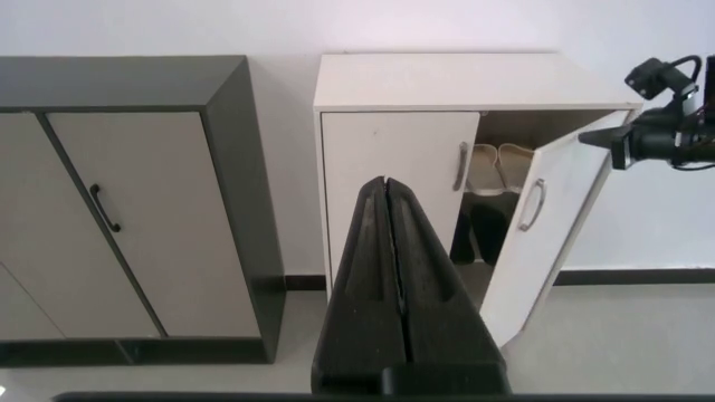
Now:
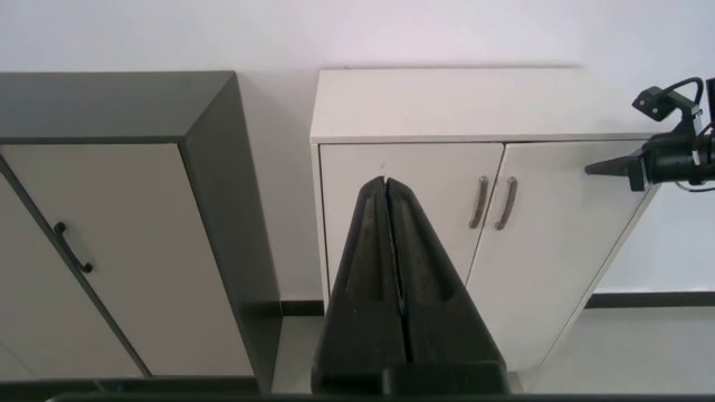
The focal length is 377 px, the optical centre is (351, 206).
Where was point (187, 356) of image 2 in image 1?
[200, 317]
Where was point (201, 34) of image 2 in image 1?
[216, 21]
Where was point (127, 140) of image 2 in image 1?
[157, 108]
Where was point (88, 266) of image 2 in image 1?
[117, 226]
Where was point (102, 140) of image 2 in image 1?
[135, 108]
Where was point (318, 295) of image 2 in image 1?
[321, 269]
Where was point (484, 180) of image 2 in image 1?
[463, 145]
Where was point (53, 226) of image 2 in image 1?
[88, 187]
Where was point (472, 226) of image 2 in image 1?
[454, 188]
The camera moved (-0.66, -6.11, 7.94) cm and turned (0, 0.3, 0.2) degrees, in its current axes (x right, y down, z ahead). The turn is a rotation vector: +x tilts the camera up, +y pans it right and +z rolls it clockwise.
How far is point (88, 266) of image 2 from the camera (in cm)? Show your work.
Match in image 1: (117, 226)
Lens distortion: small
With the camera's turn undone = (117, 226) rotated by (0, -0.3, -0.2) degrees = (114, 227)
Parallax in y = 227 - 266 = -39 px
Pixels from centre = 227 - 206 = 21 px
Depth = (focal length * move down - pixels from centre * move ahead) / parallax = (377 * (-6.11) - 21 * 7.94) / (-39) = (-2303.47 - 166.74) / (-39) = -2470.21 / (-39) = 63.3 cm
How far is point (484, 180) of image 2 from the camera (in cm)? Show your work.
Match in image 1: (463, 145)
Lens distortion: small
With the camera's turn undone = (463, 145) rotated by (0, -0.3, -0.2) degrees = (461, 145)
Parallax in y = 145 - 180 = -35 px
Pixels from centre = 145 - 206 = -61 px
Depth = (focal length * move down - pixels from centre * move ahead) / parallax = (377 * (-6.11) - (-61) * 7.94) / (-35) = (-2303.47 - (-484.34)) / (-35) = -1819.13 / (-35) = 52.0 cm
